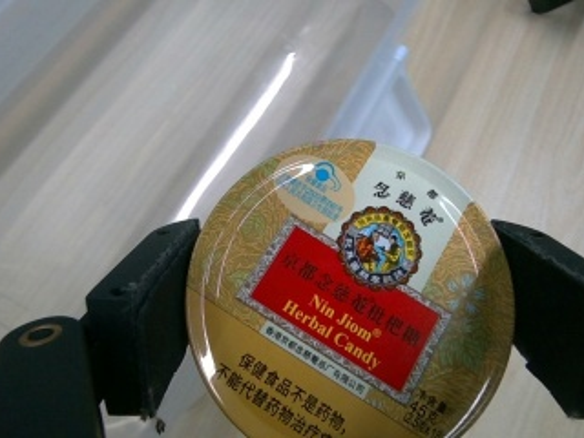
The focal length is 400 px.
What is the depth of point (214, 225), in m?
0.081
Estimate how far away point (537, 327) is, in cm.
8.1
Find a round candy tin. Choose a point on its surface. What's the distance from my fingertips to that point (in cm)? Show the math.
Where the fingertips would meet: at (342, 245), depth ≈ 11.4 cm
Round candy tin: at (349, 287), depth ≈ 7.9 cm
Forward = object depth - fingertip depth = 7.9 - 11.4 = -3.5 cm
Right of the fingertips ≈ -0.1 cm
Down from the fingertips ≈ 0.6 cm
Straight-line distance = √(forward² + right² + down²) = √((-3.5)² + (-0.1)² + 0.6²) = 3.6 cm
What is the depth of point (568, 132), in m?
0.265
